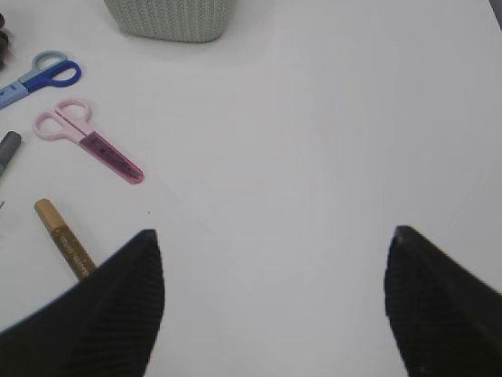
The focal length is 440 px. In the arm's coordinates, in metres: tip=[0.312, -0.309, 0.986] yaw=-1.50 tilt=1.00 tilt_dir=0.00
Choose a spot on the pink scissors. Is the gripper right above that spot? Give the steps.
Pink scissors: pixel (78, 130)
Where the gripper would land: (233, 360)
Offset right in the image: about -0.148 m
Offset up in the image: about 0.197 m
Image right, in the arm's axes = (cos(yaw), sin(yaw)) = (cos(-1.50), sin(-1.50)) = (0.071, -0.997)
Image up, in the arm's axes = (-sin(yaw), cos(yaw)) = (0.997, 0.071)
Move = offset right * image right + offset up * image up = -0.148 * (0.071, -0.997) + 0.197 * (0.997, 0.071) = (0.186, 0.162) m
New position = tip + move = (0.312, -0.309) + (0.186, 0.162) = (0.498, -0.147) m
Distance to move = sqrt(0.186^2 + 0.162^2) = 0.247 m
Lined up (within 0.02 m)? 0.247 >= 0.02, so no
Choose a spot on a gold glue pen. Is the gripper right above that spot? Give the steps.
Gold glue pen: pixel (81, 264)
Where the gripper would land: (233, 360)
Offset right in the image: about -0.113 m
Offset up in the image: about 0.065 m
Image right, in the arm's axes = (cos(yaw), sin(yaw)) = (cos(-1.50), sin(-1.50)) = (0.071, -0.997)
Image up, in the arm's axes = (-sin(yaw), cos(yaw)) = (0.997, 0.071)
Move = offset right * image right + offset up * image up = -0.113 * (0.071, -0.997) + 0.065 * (0.997, 0.071) = (0.057, 0.117) m
New position = tip + move = (0.312, -0.309) + (0.057, 0.117) = (0.369, -0.192) m
Distance to move = sqrt(0.057^2 + 0.117^2) = 0.130 m
Lined up (within 0.02 m)? 0.130 >= 0.02, so no
